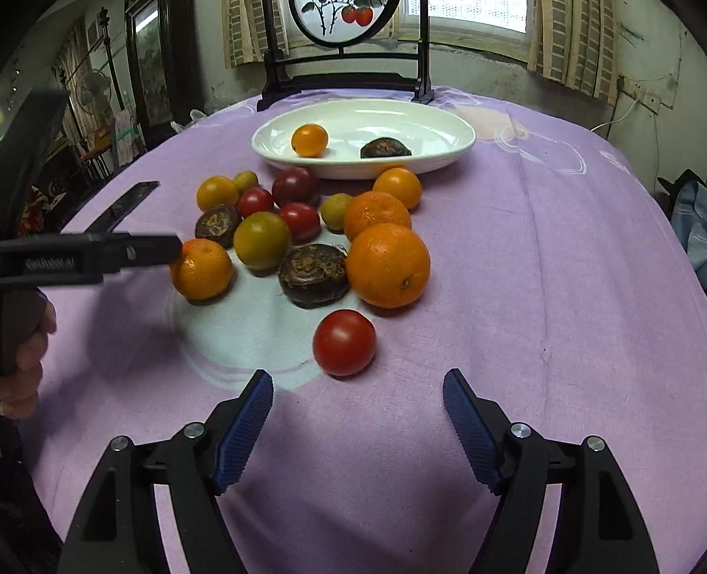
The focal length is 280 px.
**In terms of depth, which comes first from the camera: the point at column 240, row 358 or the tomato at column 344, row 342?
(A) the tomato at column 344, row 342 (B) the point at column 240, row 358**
A

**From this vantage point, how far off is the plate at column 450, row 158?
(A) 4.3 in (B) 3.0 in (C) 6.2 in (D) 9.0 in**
D

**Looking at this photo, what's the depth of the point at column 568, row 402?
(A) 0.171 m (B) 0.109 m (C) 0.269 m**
B

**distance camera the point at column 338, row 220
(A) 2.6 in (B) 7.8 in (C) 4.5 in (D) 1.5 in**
B

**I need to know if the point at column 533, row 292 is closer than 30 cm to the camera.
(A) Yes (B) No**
A

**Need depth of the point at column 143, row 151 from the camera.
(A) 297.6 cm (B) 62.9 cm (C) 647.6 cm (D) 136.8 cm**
D

